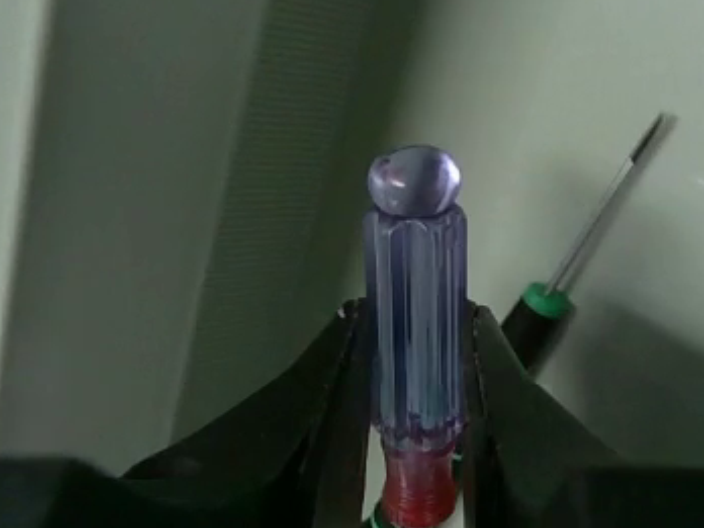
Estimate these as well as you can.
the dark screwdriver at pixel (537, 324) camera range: 18.4 centimeters
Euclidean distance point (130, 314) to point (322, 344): 7.5 centimeters
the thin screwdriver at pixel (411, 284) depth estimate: 12.7 centimeters
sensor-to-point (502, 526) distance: 4.3 centimeters
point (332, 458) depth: 8.1 centimeters
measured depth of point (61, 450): 18.7 centimeters
